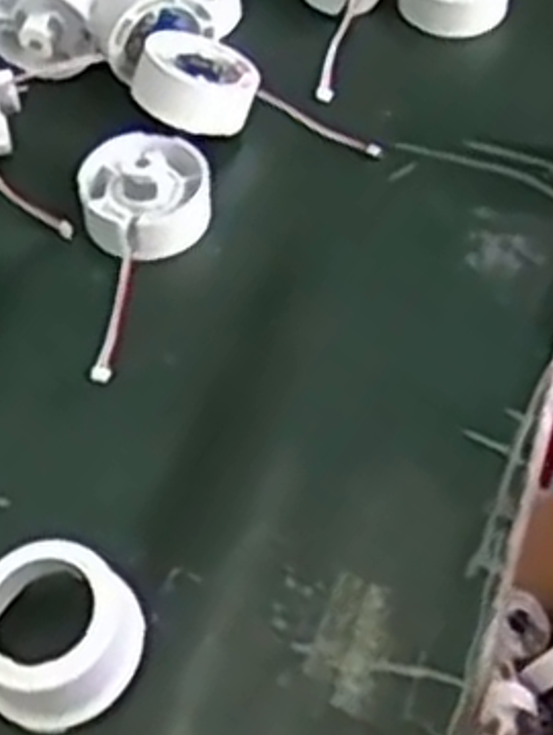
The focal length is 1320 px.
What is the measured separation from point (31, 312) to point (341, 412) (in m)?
0.134

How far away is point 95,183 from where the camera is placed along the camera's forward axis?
555 mm

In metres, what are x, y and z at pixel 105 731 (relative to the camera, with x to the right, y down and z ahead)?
(-0.054, 0.114, 0.434)

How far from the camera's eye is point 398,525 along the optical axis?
474mm

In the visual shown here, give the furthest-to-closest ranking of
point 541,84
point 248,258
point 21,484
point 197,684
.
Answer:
1. point 541,84
2. point 248,258
3. point 21,484
4. point 197,684

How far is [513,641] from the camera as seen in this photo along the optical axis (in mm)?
1121

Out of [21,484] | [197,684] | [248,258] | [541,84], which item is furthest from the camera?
[541,84]

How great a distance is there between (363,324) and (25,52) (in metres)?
0.217

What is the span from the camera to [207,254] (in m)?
0.553

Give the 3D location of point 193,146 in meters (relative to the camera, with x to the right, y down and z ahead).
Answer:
(-0.036, -0.095, 0.563)

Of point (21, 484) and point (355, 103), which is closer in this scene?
point (21, 484)

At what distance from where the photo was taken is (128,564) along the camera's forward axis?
18.27 inches

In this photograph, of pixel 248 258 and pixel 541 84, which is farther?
pixel 541 84

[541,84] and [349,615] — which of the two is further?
[541,84]

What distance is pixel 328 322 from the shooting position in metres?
0.535

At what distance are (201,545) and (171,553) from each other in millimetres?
11

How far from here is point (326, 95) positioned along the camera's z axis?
607mm

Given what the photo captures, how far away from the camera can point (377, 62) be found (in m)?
0.633

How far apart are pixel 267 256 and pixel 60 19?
0.519ft

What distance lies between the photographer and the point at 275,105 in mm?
591

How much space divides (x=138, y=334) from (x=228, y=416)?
0.052 metres

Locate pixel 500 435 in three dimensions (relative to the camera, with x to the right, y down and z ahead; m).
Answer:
(0.083, 0.024, 0.496)

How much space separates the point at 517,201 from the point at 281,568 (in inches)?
7.82
